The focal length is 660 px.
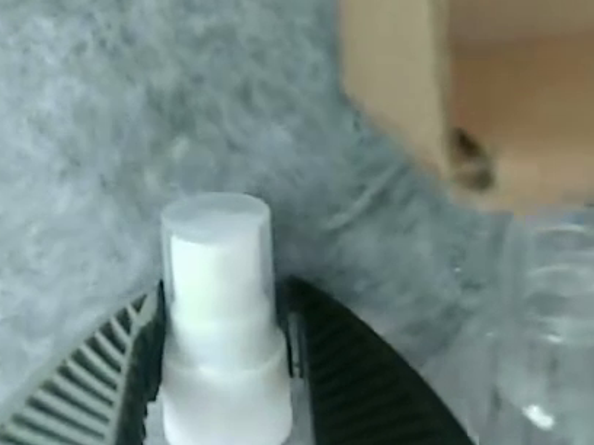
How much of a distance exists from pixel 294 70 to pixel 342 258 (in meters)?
0.041

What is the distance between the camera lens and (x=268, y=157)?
5.33 inches

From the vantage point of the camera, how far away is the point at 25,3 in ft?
0.408

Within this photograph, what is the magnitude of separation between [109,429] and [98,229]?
0.187ft

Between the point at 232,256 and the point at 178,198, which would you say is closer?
the point at 232,256

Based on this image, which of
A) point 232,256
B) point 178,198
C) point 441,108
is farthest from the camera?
point 178,198

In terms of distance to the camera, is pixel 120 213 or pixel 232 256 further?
pixel 120 213

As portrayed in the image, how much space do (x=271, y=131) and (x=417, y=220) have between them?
0.036 m

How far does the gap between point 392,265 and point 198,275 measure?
49mm

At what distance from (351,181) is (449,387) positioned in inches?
2.13

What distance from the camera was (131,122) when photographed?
0.434ft

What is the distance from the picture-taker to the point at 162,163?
0.443ft

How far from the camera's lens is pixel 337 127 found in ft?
0.439

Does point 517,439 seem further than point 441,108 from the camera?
Yes

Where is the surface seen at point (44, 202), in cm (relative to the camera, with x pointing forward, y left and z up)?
(13.7, 5.4, 0.4)

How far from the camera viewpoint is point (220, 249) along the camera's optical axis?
0.361 ft

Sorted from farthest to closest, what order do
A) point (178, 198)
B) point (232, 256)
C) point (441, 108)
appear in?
point (178, 198)
point (232, 256)
point (441, 108)

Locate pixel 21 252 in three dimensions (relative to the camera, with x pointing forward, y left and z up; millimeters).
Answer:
(140, 60, -7)

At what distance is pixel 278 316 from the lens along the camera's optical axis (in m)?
0.135

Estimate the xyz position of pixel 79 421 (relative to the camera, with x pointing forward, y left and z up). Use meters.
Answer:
(0.093, 0.032, -0.029)

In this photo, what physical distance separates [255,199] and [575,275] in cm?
6.9

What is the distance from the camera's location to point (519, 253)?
0.140m

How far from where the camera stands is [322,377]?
0.106m
